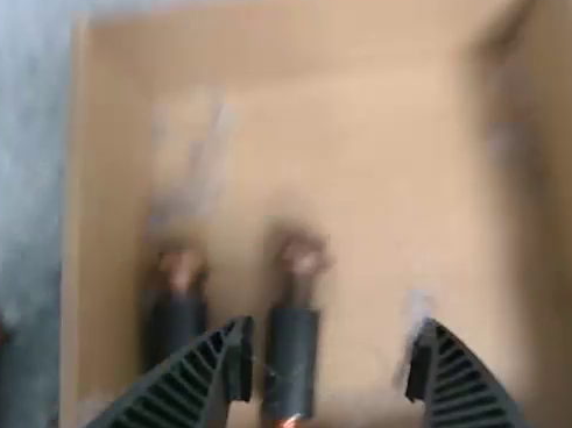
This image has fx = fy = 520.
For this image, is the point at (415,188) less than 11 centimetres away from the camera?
no
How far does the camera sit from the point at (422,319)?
17.5 centimetres
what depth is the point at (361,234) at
18.5 centimetres
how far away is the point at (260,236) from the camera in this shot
18.9 centimetres
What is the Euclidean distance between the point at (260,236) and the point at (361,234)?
3.6 centimetres
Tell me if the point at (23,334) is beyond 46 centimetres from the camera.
no
